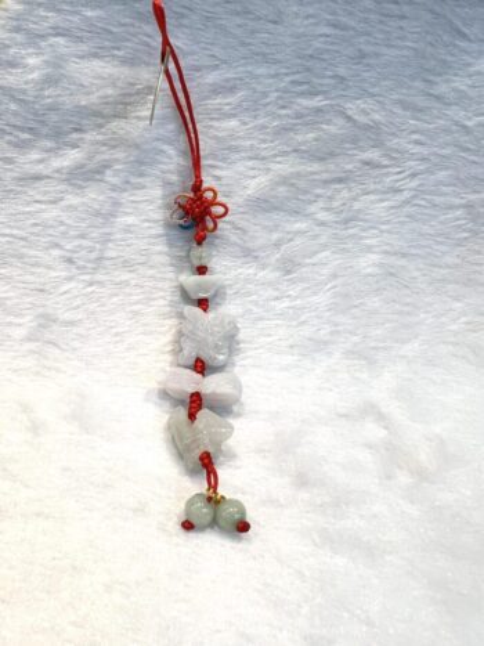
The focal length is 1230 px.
Depth estimate for the decorative knot, please.
Around 0.40 meters.

Depth estimate for the white jade pendant at x=198, y=433, please.
Around 0.36 meters.

Depth estimate for the jade bead pair, please.
Around 0.35 meters.

Depth estimate for pixel x=429, y=163, please.
Around 0.42 meters.

Depth estimate for pixel x=122, y=483, please.
Around 0.36 meters.

Depth estimate for pixel x=141, y=107, please.
Around 0.41 meters.

What's the camera depth reading for pixel x=42, y=423?
Around 0.36 meters.

How far apart, point to point, are the white jade pendant at x=198, y=433 and the decorative knot at x=199, y=209?
Around 0.08 meters.

